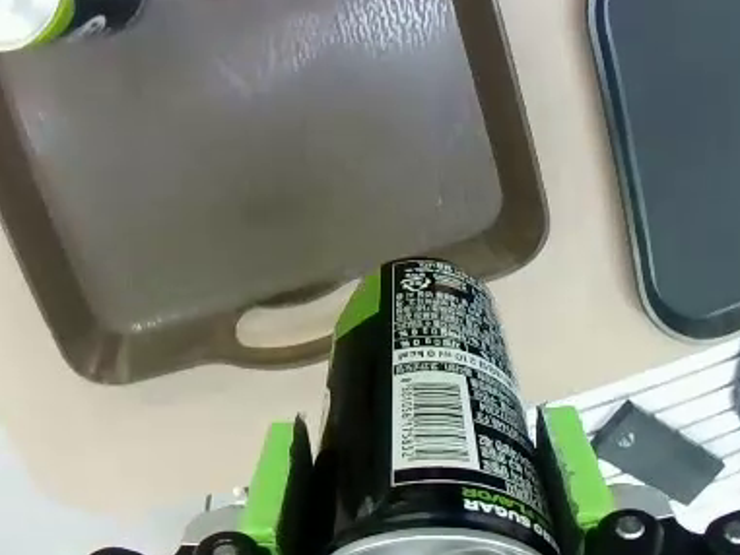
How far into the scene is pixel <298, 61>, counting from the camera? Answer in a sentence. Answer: Pixel <298, 61> lies at roughly 0.350 metres from the camera.
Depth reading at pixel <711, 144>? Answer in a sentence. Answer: The estimated depth of pixel <711, 144> from the camera is 0.378 metres.
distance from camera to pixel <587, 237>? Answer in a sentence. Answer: Pixel <587, 237> sits 0.398 metres from the camera.
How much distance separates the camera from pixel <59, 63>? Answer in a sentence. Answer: Relative to the camera, pixel <59, 63> sits at a depth of 0.343 metres.
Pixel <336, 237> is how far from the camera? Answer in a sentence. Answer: The scene depth at pixel <336, 237> is 0.389 metres.
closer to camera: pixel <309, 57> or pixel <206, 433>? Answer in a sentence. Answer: Between pixel <309, 57> and pixel <206, 433>, the one more in the foreground is pixel <309, 57>.
